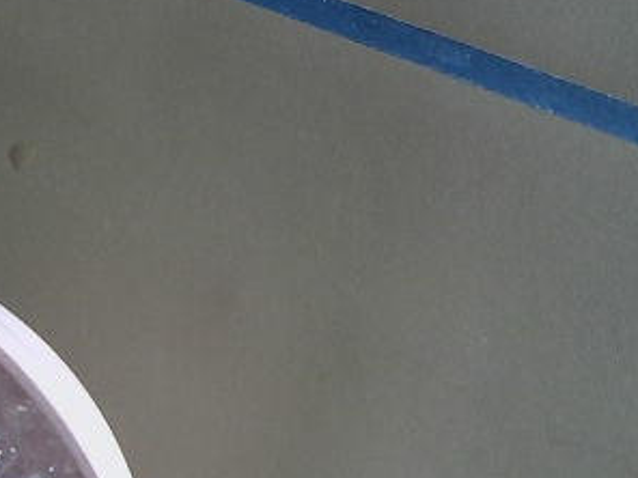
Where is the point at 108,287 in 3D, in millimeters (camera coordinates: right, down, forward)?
(-63, 15, 299)

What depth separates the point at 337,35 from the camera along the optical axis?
11.40 inches

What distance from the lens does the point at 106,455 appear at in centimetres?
22.9

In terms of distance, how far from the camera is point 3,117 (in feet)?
0.968

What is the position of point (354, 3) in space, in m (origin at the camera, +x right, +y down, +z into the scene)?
(0.010, -0.069, 0.288)

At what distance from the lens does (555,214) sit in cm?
29.2

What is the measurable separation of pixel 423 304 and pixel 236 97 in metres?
0.082

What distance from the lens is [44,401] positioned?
0.204m

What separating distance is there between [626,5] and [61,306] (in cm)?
18.7

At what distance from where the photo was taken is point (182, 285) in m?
0.298

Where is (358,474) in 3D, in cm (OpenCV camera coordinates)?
(1.1, 6.9, 30.1)

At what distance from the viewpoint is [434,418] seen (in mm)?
299

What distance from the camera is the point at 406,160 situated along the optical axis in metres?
0.292

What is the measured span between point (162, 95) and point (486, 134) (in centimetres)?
9.5

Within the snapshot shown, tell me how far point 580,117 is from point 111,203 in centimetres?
13.9

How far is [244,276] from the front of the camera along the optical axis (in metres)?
0.297

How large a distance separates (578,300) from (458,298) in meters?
0.034

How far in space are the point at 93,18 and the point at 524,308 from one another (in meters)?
0.153
